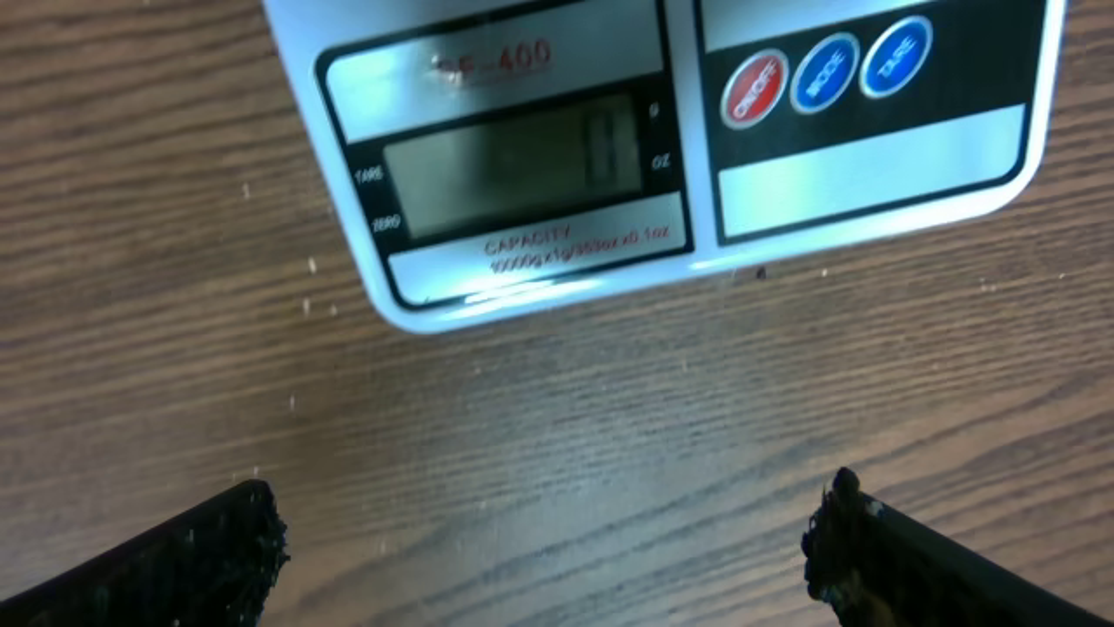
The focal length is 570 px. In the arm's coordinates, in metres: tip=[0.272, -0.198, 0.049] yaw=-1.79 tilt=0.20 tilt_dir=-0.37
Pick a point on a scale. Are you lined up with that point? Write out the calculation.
Scale: at (585, 148)
Where the gripper would land: (549, 387)
Gap right in the image ~ 0.007 m
Gap up in the image ~ 0.060 m
Image right, in the arm's axes = (cos(yaw), sin(yaw)) = (cos(-1.79), sin(-1.79)) = (-0.217, -0.976)
Image up, in the arm's axes = (-sin(yaw), cos(yaw)) = (0.976, -0.217)
Move = gap right * image right + gap up * image up = 0.007 * (-0.217, -0.976) + 0.060 * (0.976, -0.217) = (0.057, -0.020) m
Target = tip + move = (0.272, -0.198) + (0.057, -0.020) = (0.329, -0.218) m
Length of the move = sqrt(0.057**2 + (-0.020)**2) = 0.060 m
Lined up (within 0.02 m)? 0.060 >= 0.02, so no
